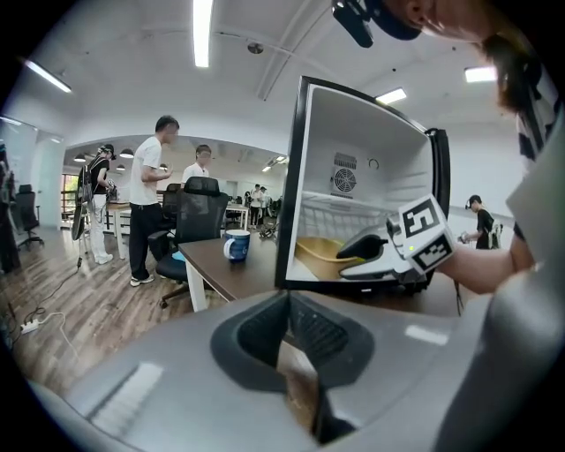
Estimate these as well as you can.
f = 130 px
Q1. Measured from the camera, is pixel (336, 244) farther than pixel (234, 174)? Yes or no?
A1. No.

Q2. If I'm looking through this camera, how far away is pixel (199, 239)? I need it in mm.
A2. 1147 millimeters.

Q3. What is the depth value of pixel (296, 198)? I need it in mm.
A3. 237 millimeters.

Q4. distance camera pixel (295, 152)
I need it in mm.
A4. 225 millimeters.

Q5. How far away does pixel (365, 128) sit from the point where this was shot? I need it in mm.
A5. 301 millimeters.

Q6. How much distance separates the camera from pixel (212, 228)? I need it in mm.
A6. 1197 millimeters.

